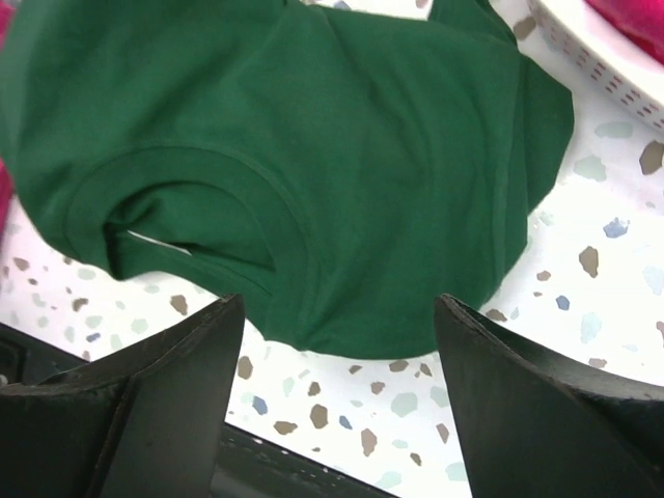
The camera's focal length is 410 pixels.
Question: How big is the sideways gap from the hand to the white basket at (620, 70), and which way, in cm? Digits only. Use signs: + is left.
Answer: -12.3

Question: What distance is the t-shirt at (339, 168) from the camera at, in cm? Digits only.
Answer: 24.8

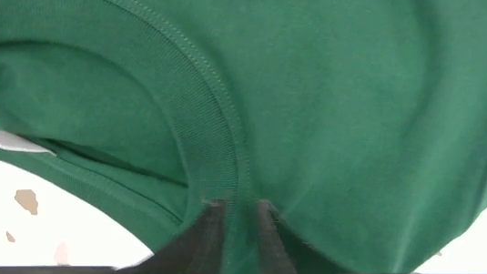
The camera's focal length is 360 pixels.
Question: How big is the sideways gap from the hand to the small white label at (5, 141), and which way, in cm? Digits only. Count left as positive.
Answer: +10.5

Question: What distance is the small white label at (5, 141) from the camera at, in cm? Digits only.
Answer: 16.0

